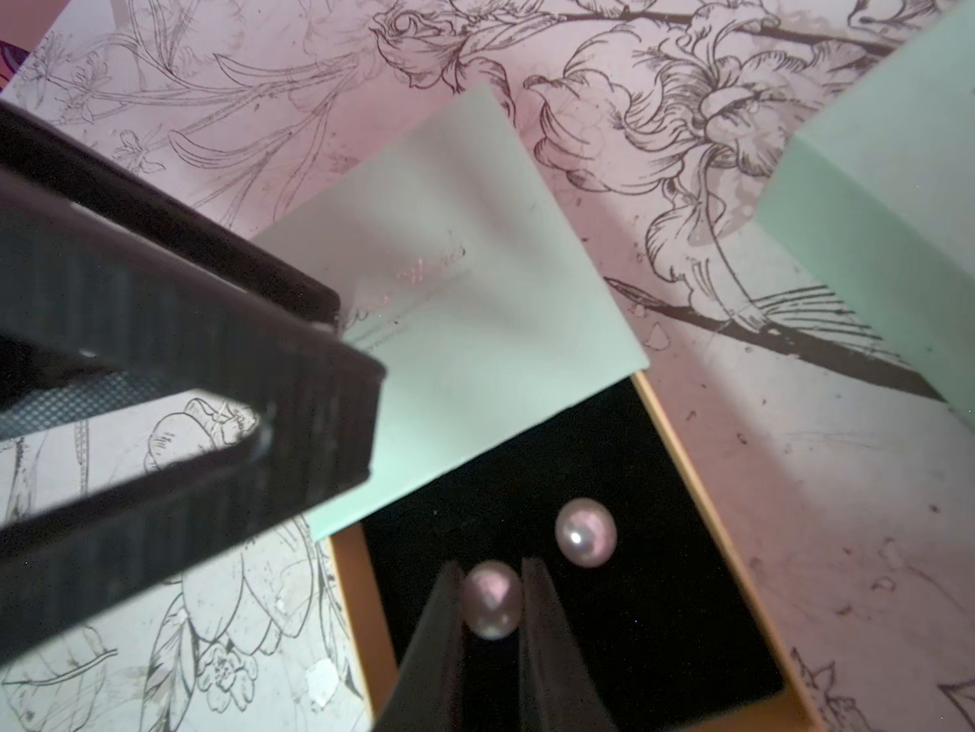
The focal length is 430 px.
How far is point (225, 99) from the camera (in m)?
0.214
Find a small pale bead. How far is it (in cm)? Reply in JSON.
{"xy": [584, 520], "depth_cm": 10.1}
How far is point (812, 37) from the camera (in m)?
0.136
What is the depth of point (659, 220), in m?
0.137
